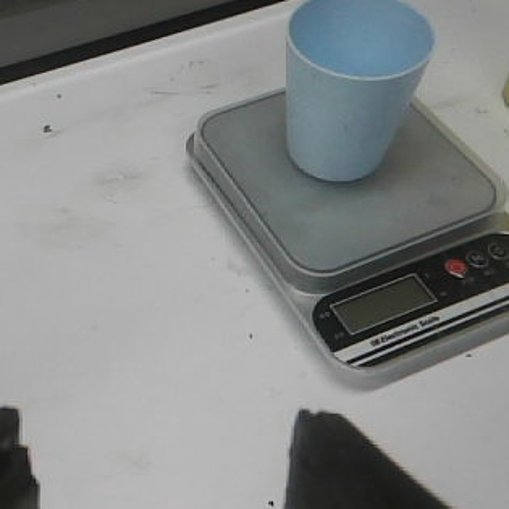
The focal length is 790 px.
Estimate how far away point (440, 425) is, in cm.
40.2
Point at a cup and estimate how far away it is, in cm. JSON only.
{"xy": [359, 46], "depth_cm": 44.2}
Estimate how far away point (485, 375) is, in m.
0.420
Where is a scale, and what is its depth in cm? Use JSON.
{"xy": [403, 267], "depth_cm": 43.7}
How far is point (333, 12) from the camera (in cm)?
43.2
